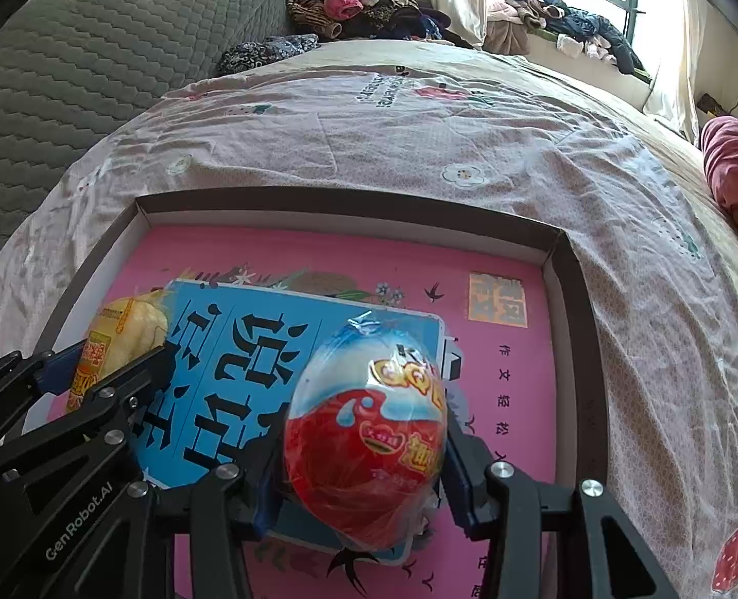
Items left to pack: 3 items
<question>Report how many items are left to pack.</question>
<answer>There are 3 items left to pack.</answer>
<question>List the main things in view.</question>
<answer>Wrapped egg, yellow snack packet, pink book, shallow box, black gripper, bed sheet, clothes</answer>
<question>Camera-wise, the pink book at 512,381 or the spot at pixel 474,226, which is closer? Reply in plain English.</question>
<answer>Comparing the pink book at 512,381 and the spot at pixel 474,226, the smaller distance from the camera belongs to the pink book at 512,381.</answer>
<question>i need the depth for the spot at pixel 397,340
In cm, please. Roughly is fine. Reply in plain English.</question>
<answer>Along the camera's viewing axis, the spot at pixel 397,340 is 9 cm out.</answer>
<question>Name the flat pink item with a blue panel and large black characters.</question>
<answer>A book</answer>
<question>Who's farther from the camera here, the spot at pixel 423,177 or the spot at pixel 495,413? Reply in plain English.</question>
<answer>Seen from the camera, of the spot at pixel 423,177 and the spot at pixel 495,413 the further one is the spot at pixel 423,177.</answer>
<question>Say which is more distant from the camera: the box at 348,197 or the snack packet at 121,334. Reply in plain English.</question>
<answer>Depth comparison of the box at 348,197 and the snack packet at 121,334: the farther is the box.</answer>
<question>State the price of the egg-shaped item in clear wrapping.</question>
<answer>The photo doesn't show what the egg-shaped item cost, so I can't tell.</answer>
